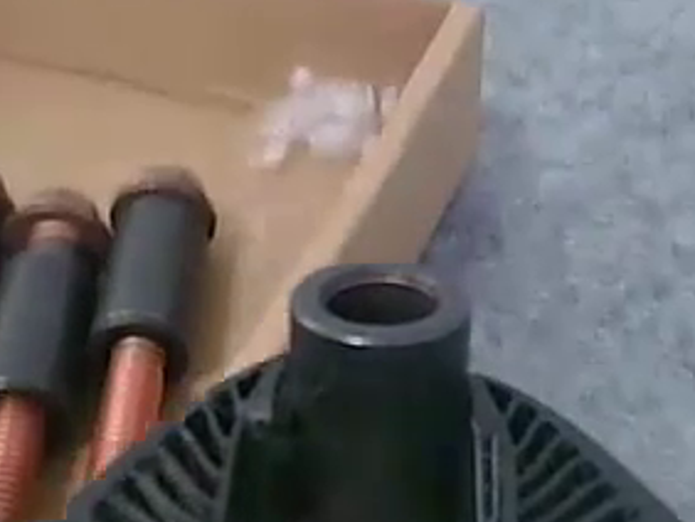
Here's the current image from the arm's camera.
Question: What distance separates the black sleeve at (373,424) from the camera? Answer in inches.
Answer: 4.3 in

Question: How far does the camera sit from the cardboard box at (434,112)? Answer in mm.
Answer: 213 mm

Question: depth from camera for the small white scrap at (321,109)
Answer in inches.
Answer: 10.0 in

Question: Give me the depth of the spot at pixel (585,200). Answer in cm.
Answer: 25.2 cm

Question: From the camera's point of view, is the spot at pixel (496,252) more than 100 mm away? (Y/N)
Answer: Y

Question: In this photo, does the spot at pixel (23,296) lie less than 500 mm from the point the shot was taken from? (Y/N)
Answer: Y

